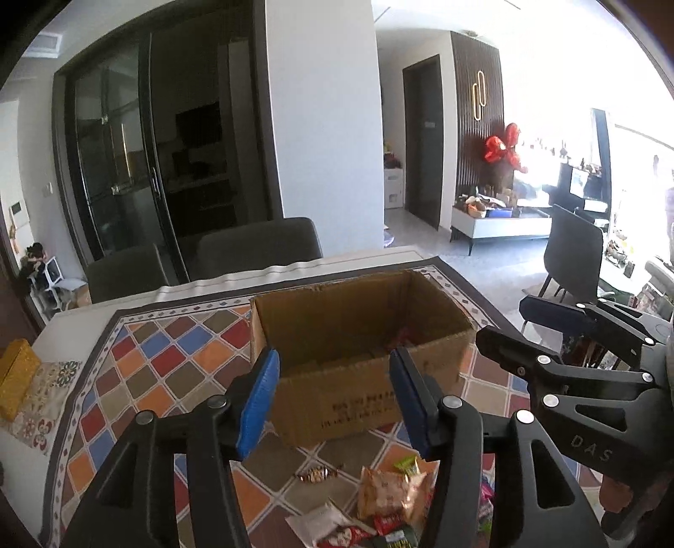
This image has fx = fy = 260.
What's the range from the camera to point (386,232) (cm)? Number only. 215.8
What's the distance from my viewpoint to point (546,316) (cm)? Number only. 13.2
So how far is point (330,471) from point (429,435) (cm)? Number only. 26.7
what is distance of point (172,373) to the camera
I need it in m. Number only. 0.400
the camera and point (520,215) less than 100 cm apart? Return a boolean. False
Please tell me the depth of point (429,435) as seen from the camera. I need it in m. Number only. 0.065
